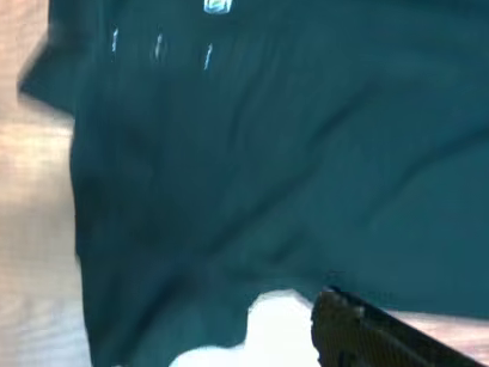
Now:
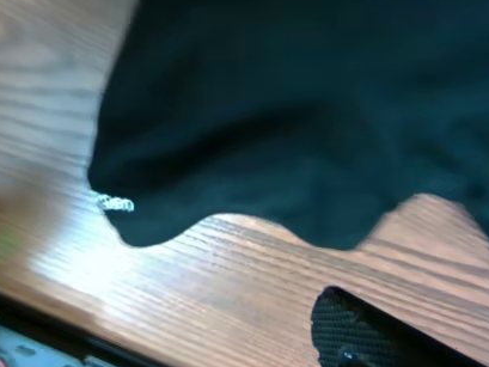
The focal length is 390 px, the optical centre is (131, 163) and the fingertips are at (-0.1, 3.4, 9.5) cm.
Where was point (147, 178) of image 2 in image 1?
[123, 350]
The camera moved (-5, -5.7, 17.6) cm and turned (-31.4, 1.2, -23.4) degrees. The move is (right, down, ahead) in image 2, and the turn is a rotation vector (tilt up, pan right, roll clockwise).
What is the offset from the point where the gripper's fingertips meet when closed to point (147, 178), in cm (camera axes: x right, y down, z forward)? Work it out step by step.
Match in image 1: (123, 350)
Lens distortion: small
Without the rotation = (123, 350) rotated by (31.4, -1.2, 23.4) degrees = (90, 111)
Parallax in y = 111 - 178 = -67 px
Pixels from centre = 111 - 163 = -52 px
Depth = (focal length × move down - pixels from centre × move ahead) / parallax = (390 × (-5.7) - (-52) × 17.6) / (-67) = (-2223 - (-915.2)) / (-67) = -1307.8 / (-67) = 19.5 cm
Right of the camera = (x - centre x) × depth / focal length = (147 - 131) × 19.5 / 390 = 0.8 cm
Down from the camera = (y - centre y) × depth / focal length = (178 - 163) × 19.5 / 390 = 0.8 cm
Offset = (right, down, depth) - fingertips = (0.8, 0.8, 19.5) - (-0.1, 3.4, 9.5) = (0.9, -2.6, 10.0) cm
Between the fingers? no
